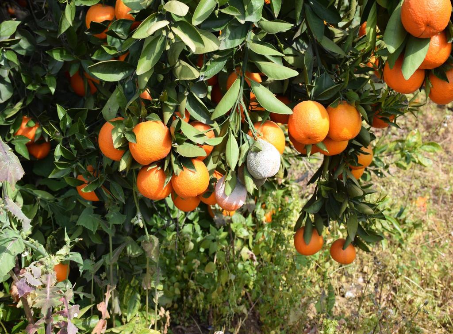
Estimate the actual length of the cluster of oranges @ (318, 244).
It comes to about 15 centimeters.
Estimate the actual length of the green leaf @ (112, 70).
It comes to about 8 centimeters.
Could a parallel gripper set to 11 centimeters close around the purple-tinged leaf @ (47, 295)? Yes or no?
yes
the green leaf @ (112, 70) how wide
Around 4 centimeters across.
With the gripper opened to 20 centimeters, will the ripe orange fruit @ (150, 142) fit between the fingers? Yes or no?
yes
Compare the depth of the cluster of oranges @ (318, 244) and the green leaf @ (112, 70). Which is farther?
The cluster of oranges is the more distant one.
